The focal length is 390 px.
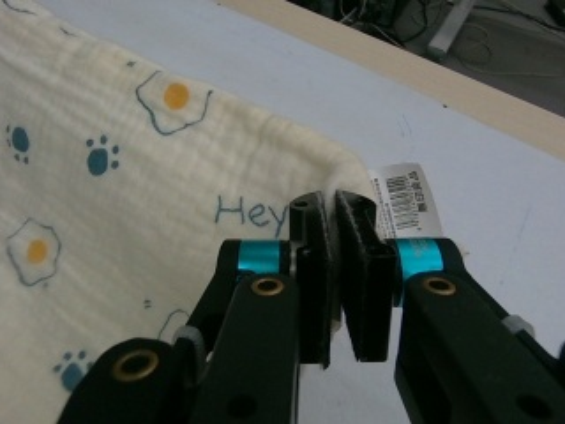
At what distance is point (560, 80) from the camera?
1.37 metres

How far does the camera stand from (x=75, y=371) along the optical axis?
0.14 metres

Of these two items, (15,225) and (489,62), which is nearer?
(15,225)

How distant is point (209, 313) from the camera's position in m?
0.07

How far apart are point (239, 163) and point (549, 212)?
0.605 ft

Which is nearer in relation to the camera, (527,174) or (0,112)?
(0,112)

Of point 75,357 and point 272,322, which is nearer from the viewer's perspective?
point 272,322

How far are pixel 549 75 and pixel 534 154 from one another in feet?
4.91

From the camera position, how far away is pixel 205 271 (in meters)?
0.12

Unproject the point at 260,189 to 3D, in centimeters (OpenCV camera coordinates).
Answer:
(-0.6, -0.6, 10.8)

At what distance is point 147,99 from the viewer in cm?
12.3

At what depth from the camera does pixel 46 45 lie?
0.475ft

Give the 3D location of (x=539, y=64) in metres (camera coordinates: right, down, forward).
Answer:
(0.970, -0.557, 1.418)

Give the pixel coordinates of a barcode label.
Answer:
(405, 200)

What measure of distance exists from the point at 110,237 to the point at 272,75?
17.3cm

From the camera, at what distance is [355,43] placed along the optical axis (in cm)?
29.9

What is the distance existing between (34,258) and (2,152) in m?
0.05

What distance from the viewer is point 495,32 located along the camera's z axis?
1533 millimetres
